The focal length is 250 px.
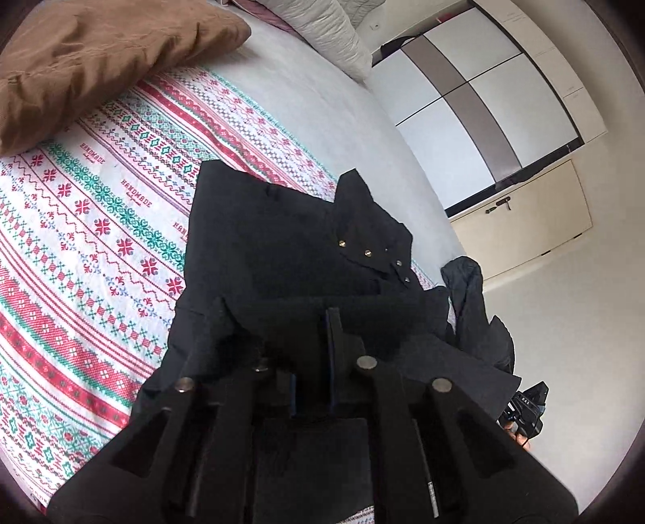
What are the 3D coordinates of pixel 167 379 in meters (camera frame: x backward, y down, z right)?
(-0.134, 0.085, -0.100)

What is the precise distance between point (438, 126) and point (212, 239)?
225.7cm

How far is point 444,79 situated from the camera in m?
1.59

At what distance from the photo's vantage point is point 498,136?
4.884ft

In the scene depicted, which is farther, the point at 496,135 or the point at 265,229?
the point at 496,135

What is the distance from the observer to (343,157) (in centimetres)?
54.7

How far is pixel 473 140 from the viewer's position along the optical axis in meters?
1.63

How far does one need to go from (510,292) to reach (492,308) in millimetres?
284

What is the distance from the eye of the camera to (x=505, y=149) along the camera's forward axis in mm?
1484

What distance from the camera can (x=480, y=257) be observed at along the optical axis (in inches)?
91.31

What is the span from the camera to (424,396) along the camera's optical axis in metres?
0.07

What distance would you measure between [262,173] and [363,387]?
30.3cm

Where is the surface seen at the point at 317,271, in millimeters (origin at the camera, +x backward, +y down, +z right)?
(-277, 17, 4)

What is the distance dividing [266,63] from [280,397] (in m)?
0.68

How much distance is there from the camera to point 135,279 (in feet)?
0.52

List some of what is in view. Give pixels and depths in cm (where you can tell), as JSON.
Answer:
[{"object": "brown folded garment", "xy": [93, 61]}, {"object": "patterned bedspread", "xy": [81, 242]}, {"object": "wardrobe", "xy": [484, 101], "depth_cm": 145.7}]

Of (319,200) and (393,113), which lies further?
(393,113)

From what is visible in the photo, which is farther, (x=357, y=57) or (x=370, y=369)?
(x=357, y=57)
